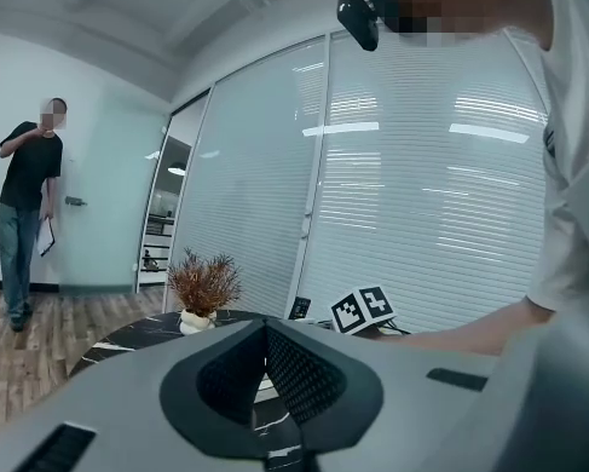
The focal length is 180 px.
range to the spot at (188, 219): 120.2 centimeters
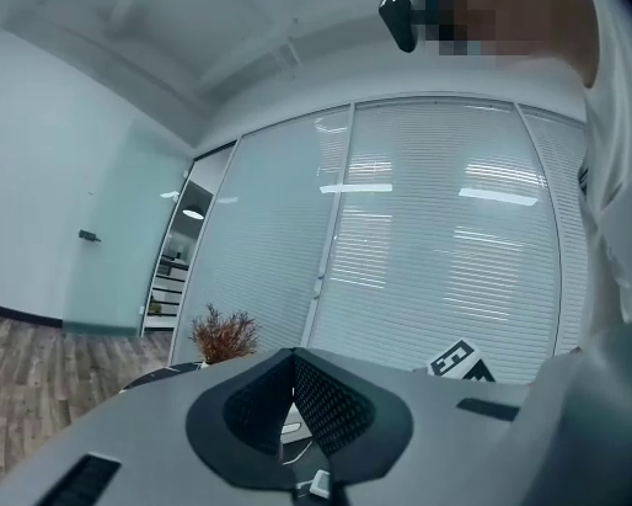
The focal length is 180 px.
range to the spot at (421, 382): 6.8 centimeters
